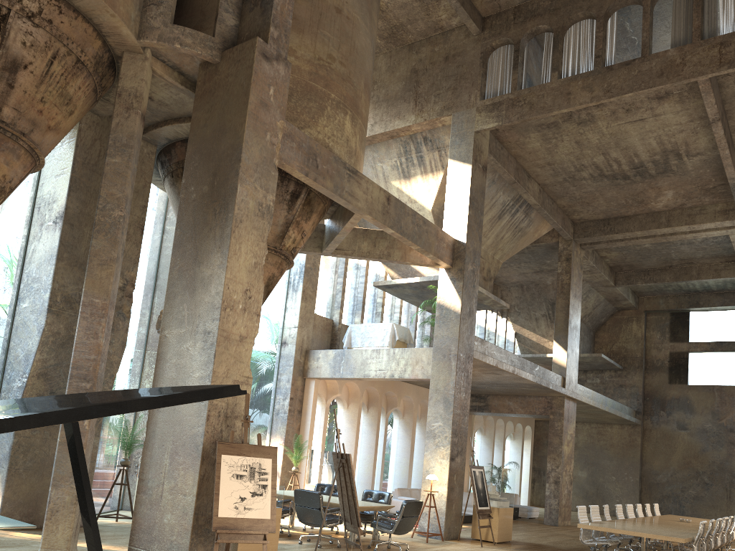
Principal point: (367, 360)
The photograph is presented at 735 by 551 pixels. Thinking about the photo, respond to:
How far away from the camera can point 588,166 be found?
16175 millimetres

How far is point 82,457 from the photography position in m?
0.70

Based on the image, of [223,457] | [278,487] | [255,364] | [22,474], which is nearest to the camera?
[223,457]

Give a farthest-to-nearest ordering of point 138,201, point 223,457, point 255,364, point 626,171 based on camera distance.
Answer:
point 255,364
point 626,171
point 138,201
point 223,457

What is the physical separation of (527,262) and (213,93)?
16.3 metres

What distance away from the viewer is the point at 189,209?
26.0ft

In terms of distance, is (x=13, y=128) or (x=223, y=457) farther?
(x=13, y=128)

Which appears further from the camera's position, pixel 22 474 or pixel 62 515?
pixel 22 474

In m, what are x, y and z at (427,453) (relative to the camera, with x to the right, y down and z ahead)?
(1.25, 1.94, 13.16)

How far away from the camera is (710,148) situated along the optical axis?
14.7 meters

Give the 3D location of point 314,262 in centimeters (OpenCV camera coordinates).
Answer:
(-138, -258, 1651)

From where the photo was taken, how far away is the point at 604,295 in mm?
25503

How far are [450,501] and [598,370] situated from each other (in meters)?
17.3

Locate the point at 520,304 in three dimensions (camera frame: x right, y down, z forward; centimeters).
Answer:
(625, -231, 2586)

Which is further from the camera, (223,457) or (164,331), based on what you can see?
(164,331)

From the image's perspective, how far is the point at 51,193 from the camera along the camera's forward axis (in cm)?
972

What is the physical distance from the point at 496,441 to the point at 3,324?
111 feet

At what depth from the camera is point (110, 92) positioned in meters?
9.10

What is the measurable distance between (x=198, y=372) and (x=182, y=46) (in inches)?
162

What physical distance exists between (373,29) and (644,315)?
1972 cm

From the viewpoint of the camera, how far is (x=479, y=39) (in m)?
14.2

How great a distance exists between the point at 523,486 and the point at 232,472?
22.7 meters

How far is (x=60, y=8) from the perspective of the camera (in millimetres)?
7215
